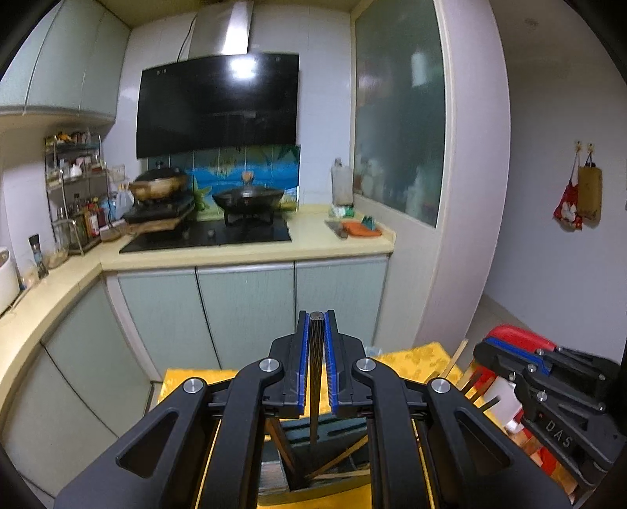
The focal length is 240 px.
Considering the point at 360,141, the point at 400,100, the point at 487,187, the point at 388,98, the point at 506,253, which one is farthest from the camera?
the point at 506,253

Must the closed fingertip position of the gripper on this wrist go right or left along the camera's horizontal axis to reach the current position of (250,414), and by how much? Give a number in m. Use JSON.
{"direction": "left", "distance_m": 0.017}

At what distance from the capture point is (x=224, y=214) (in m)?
1.047

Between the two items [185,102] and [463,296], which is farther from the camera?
[185,102]

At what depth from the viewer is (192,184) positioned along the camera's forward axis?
1.170m

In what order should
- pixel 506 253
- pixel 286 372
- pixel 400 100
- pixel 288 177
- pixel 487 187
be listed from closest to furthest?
pixel 286 372 → pixel 487 187 → pixel 400 100 → pixel 288 177 → pixel 506 253

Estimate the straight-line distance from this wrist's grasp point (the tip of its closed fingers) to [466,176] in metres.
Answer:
0.697

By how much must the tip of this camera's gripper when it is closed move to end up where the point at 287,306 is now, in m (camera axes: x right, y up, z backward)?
(-0.100, -0.148, -0.806)

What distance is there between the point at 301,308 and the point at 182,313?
0.488 meters

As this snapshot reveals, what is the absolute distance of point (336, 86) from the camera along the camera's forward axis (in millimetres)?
1117

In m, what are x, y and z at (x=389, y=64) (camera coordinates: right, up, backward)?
(0.328, 0.843, -0.747)

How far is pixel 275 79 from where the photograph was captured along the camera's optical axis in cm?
93.6

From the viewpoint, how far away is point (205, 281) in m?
0.823

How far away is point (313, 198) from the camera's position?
1.363m

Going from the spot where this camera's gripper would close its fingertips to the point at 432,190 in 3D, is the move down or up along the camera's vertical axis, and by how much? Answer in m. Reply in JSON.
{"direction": "up", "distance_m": 0.254}

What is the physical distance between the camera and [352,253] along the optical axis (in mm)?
902

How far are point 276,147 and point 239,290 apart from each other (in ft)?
2.622

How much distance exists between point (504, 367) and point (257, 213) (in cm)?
99.8

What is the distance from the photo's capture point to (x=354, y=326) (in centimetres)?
106.5

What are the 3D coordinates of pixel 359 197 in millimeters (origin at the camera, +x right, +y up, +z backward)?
(244, 330, -1237)

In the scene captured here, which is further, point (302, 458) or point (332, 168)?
point (332, 168)

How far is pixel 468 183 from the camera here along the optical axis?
1.930 ft

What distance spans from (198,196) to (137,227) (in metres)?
0.494

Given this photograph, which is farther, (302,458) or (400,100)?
(400,100)

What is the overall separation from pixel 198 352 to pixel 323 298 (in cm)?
61.4

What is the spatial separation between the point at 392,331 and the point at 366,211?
585 mm

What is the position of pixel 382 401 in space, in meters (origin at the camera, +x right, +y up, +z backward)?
(0.021, -0.042, -0.061)
